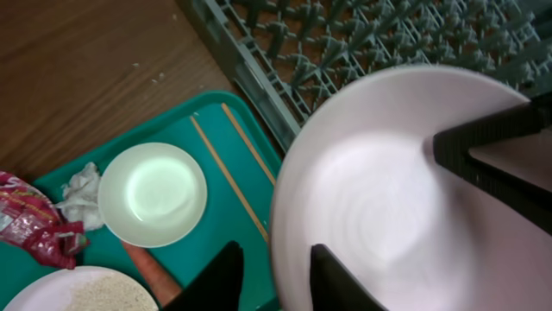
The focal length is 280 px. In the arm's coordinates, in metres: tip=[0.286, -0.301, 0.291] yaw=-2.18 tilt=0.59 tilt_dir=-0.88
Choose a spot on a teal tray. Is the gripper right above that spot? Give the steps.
Teal tray: at (227, 225)
Spot straight below the gripper: (237, 205)
Offset right in the picture ≈ -0.013 m
Offset up in the picture ≈ -0.026 m
Picture right, in the arm's axes = (cos(yaw), sin(yaw)) = (cos(-2.18), sin(-2.18)) = (-0.572, -0.820)
Picture up, in the arm's axes = (-sin(yaw), cos(yaw)) = (0.820, -0.572)
Move = offset right × picture right + offset up × picture up = -0.013 × (-0.572, -0.820) + (-0.026) × (0.820, -0.572) = (-0.014, 0.026) m
Target = tip + move = (0.286, -0.301) + (-0.014, 0.026) = (0.272, -0.275) m
Length of the move = √((-0.014)² + 0.026²) = 0.030 m
Lined up (within 0.02 m)? 0.030 ≥ 0.02, so no
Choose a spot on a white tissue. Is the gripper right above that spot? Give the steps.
White tissue: at (79, 206)
Spot straight below the gripper: (237, 205)
Offset right in the picture ≈ -0.184 m
Offset up in the picture ≈ 0.000 m
Picture right, in the arm's axes = (cos(yaw), sin(yaw)) = (cos(-2.18), sin(-2.18)) = (-0.572, -0.820)
Picture up, in the arm's axes = (-sin(yaw), cos(yaw)) = (0.820, -0.572)
Move = offset right × picture right + offset up × picture up = -0.184 × (-0.572, -0.820) + 0.000 × (0.820, -0.572) = (0.105, 0.151) m
Target = tip + move = (0.286, -0.301) + (0.105, 0.151) = (0.391, -0.150) m
Length of the move = √(0.105² + 0.151²) = 0.184 m
Lined up (within 0.02 m)? 0.184 ≥ 0.02, so no
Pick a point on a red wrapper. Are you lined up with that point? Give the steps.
Red wrapper: at (35, 230)
Spot straight below the gripper: (237, 205)
Offset right in the picture ≈ -0.229 m
Offset up in the picture ≈ -0.028 m
Picture right, in the arm's axes = (cos(yaw), sin(yaw)) = (cos(-2.18), sin(-2.18)) = (-0.572, -0.820)
Picture up, in the arm's axes = (-sin(yaw), cos(yaw)) = (0.820, -0.572)
Move = offset right × picture right + offset up × picture up = -0.229 × (-0.572, -0.820) + (-0.028) × (0.820, -0.572) = (0.108, 0.204) m
Target = tip + move = (0.286, -0.301) + (0.108, 0.204) = (0.394, -0.097) m
Length of the move = √(0.108² + 0.204²) = 0.231 m
Lined up (within 0.02 m)? 0.231 ≥ 0.02, so no
